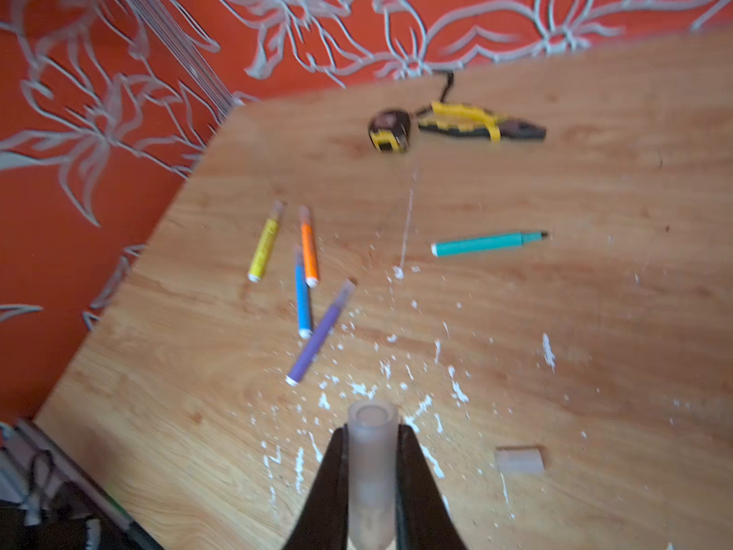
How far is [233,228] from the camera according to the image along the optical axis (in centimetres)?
55.2

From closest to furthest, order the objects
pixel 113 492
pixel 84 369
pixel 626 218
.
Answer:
pixel 626 218
pixel 113 492
pixel 84 369

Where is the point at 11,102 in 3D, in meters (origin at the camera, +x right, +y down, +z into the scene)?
(-0.568, -0.259, 0.496)

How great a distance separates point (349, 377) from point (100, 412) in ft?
1.351

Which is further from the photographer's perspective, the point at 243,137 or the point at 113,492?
the point at 243,137

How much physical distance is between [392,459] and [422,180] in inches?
15.59

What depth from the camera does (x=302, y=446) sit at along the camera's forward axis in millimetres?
337

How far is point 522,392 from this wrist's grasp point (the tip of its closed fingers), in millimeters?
238

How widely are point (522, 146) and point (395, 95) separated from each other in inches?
10.22

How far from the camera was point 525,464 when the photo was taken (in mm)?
252

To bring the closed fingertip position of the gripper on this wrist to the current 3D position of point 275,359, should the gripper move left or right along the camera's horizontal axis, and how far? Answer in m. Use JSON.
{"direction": "left", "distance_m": 0.118}

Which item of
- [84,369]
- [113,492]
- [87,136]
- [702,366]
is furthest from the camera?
[87,136]

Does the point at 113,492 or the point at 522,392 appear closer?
the point at 522,392

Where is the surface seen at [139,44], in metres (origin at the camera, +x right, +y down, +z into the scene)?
(-0.468, -0.447, 0.633)

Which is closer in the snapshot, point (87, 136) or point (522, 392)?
point (522, 392)

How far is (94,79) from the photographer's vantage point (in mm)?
579

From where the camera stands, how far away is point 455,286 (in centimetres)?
34.7

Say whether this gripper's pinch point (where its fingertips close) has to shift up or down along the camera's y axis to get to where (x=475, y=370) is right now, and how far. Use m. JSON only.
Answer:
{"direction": "down", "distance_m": 0.039}

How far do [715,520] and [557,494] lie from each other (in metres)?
0.093

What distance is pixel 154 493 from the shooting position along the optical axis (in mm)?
383

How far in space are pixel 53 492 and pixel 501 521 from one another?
1.781 feet

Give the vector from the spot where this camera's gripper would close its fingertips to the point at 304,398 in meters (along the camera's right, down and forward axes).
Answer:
(-0.072, 0.085, 0.265)

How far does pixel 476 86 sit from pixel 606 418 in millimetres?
448

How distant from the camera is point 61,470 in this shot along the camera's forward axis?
1.475 feet

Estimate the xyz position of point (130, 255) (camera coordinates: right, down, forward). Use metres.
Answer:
(-0.504, -0.041, 0.668)

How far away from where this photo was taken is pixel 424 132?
47.1 centimetres

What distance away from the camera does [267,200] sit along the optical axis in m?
0.549
